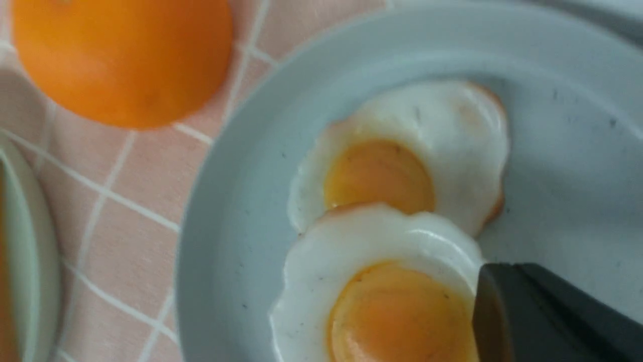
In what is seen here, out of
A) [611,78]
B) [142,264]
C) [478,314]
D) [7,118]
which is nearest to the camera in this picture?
[478,314]

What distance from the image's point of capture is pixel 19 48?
158 millimetres

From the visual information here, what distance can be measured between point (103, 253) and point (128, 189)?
0.105ft

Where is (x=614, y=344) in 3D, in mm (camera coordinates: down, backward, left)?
(26, -76, -47)

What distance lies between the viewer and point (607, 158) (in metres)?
0.15

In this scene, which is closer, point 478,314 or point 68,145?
point 478,314

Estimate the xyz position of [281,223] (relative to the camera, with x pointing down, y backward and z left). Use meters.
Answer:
(0.014, -0.183, 0.020)

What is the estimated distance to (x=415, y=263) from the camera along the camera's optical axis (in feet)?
0.36

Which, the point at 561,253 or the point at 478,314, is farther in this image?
the point at 561,253

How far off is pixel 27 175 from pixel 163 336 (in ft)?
0.33

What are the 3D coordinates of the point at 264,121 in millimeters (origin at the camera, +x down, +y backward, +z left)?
(-26, -177, 26)

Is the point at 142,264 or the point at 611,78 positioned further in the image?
the point at 142,264

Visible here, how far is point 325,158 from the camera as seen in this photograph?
0.562 feet

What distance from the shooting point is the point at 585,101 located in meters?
0.15

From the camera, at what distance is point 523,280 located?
0.10 metres

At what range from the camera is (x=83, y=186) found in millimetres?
216

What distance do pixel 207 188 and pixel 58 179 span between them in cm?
9.2

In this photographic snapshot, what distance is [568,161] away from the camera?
151mm

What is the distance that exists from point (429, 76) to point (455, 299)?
8.6cm

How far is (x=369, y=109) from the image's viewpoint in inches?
6.56

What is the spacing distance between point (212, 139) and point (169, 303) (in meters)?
0.07

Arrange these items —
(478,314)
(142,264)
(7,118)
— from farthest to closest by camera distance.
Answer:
(7,118) → (142,264) → (478,314)

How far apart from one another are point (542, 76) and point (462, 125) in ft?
0.10
